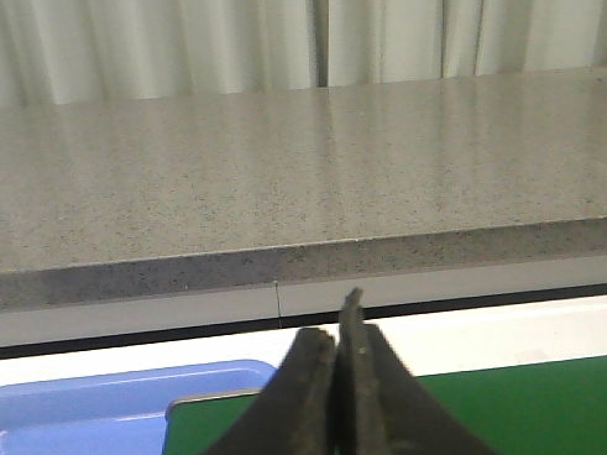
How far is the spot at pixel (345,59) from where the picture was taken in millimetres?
1167
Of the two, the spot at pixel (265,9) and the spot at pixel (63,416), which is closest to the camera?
spot at pixel (63,416)
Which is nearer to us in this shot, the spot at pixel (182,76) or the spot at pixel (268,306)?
spot at pixel (268,306)
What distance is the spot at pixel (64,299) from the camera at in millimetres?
592
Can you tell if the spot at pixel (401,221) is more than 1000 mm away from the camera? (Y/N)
N
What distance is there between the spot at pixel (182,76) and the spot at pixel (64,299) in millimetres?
699
